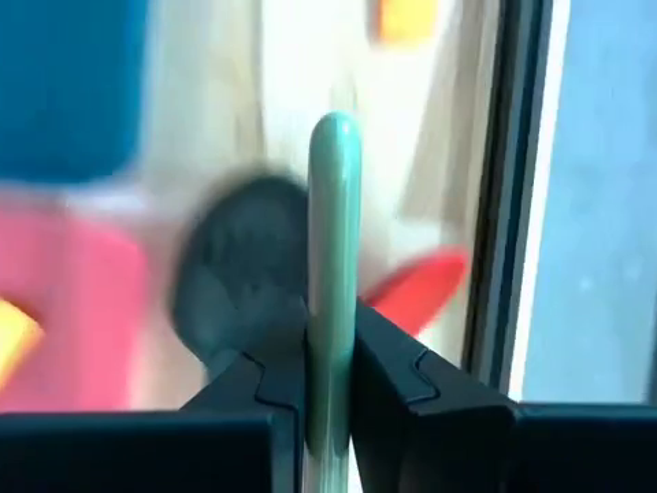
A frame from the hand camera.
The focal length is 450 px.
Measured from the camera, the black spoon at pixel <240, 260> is 8.7 inches away.
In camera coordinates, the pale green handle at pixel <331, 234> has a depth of 3.0 inches.
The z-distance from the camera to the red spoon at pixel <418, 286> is 8.4 inches.
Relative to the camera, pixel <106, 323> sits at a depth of 8.9 inches.
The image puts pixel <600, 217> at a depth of 51.2 inches.
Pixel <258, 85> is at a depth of 9.2 inches.
